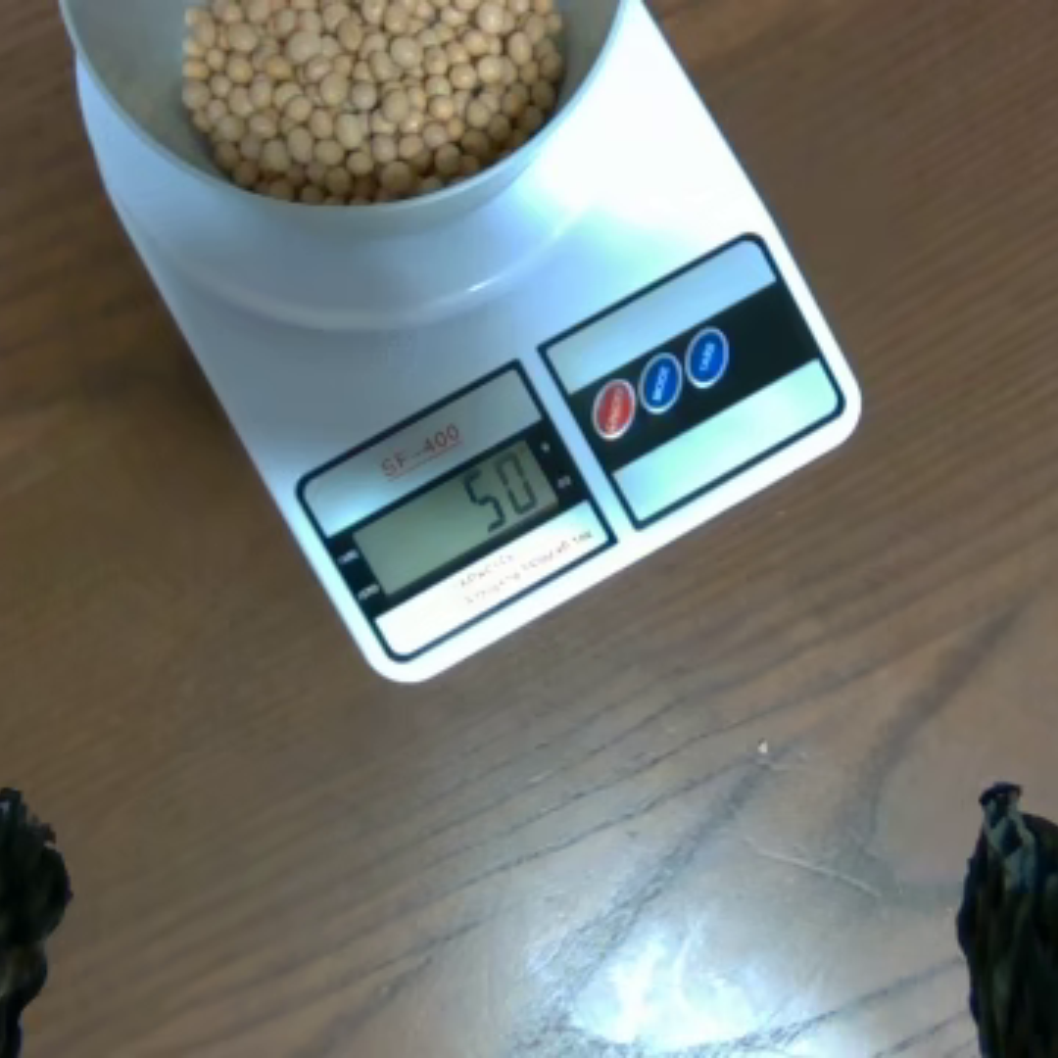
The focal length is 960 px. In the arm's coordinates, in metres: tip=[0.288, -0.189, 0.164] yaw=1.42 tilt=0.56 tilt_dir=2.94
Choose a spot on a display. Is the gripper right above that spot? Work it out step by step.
Display: at (495, 498)
Spot straight below the gripper: (495, 719)
Gap right in the picture ≈ -0.001 m
Gap up in the picture ≈ 0.059 m
Picture right, in the arm's axes = (cos(yaw), sin(yaw)) = (cos(1.42), sin(1.42)) = (0.150, 0.989)
Picture up, in the arm's axes = (-sin(yaw), cos(yaw)) = (-0.989, 0.150)
Move = gap right · picture right + gap up · picture up = -0.001 · (0.150, 0.989) + 0.059 · (-0.989, 0.150) = (-0.059, 0.008) m
New position = tip + move = (0.288, -0.189) + (-0.059, 0.008) = (0.229, -0.181) m
Distance to move = √((-0.059)² + 0.008²) = 0.060 m
Lined up (within 0.02 m)? 0.060 ≥ 0.02, so no
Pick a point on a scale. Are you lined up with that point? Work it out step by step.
Scale: at (521, 371)
Spot straight below the gripper: (495, 719)
Gap right in the picture ≈ 0.005 m
Gap up in the picture ≈ 0.091 m
Picture right, in the arm's axes = (cos(yaw), sin(yaw)) = (cos(1.42), sin(1.42)) = (0.150, 0.989)
Picture up, in the arm's axes = (-sin(yaw), cos(yaw)) = (-0.989, 0.150)
Move = gap right · picture right + gap up · picture up = 0.005 · (0.150, 0.989) + 0.091 · (-0.989, 0.150) = (-0.089, 0.019) m
New position = tip + move = (0.288, -0.189) + (-0.089, 0.019) = (0.199, -0.170) m
Distance to move = √((-0.089)² + 0.019²) = 0.091 m
Lined up (within 0.02 m)? 0.091 ≥ 0.02, so no
